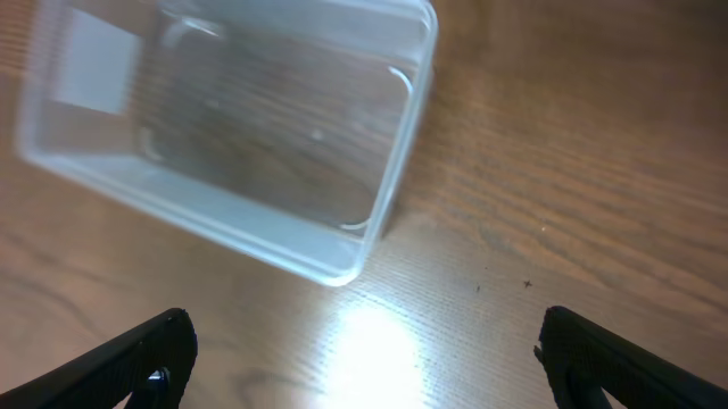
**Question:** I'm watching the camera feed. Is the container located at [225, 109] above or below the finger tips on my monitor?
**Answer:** In the frame, the container located at [225, 109] is above the finger tips.

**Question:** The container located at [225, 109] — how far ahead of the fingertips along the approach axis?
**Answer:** About 29.6 cm.

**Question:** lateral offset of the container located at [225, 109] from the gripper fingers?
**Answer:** For the container located at [225, 109]: 13.5 cm to the left.

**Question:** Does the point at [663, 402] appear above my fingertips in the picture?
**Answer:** No.

